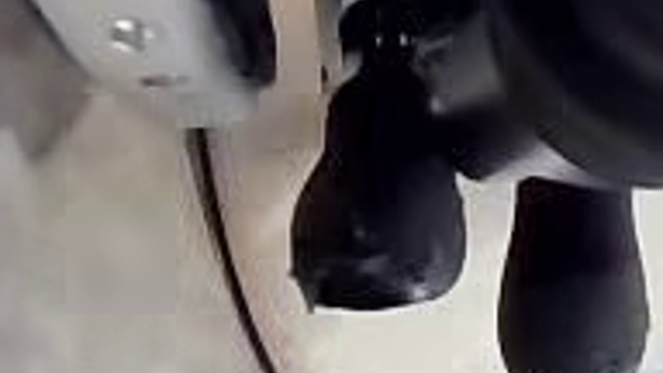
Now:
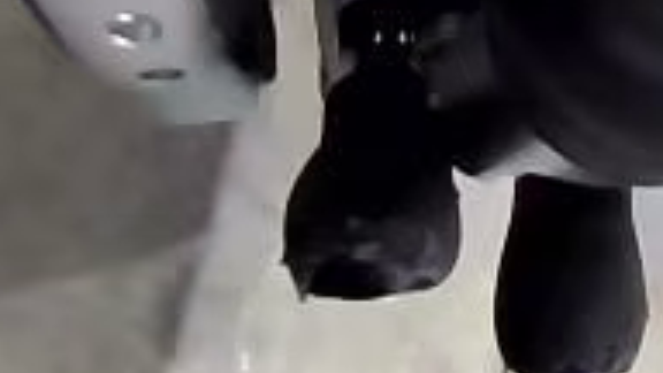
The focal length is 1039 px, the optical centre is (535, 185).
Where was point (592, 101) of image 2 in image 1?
on the gripper
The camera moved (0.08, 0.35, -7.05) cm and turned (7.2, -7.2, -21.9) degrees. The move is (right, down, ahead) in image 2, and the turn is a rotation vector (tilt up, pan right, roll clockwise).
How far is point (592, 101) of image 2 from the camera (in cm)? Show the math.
In image 1: it moves with the camera, so can't triangulate
Depth by eye ≈ 7.3 cm
